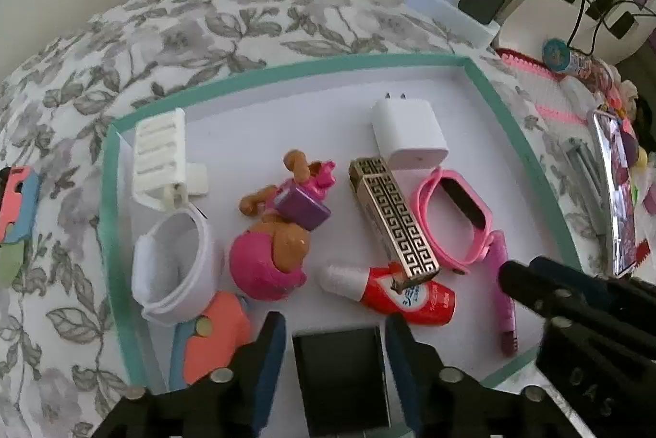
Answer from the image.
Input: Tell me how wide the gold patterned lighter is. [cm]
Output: 2.2
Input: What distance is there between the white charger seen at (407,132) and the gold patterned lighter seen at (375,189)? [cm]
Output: 4.6
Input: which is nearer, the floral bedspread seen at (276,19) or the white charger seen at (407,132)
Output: white charger
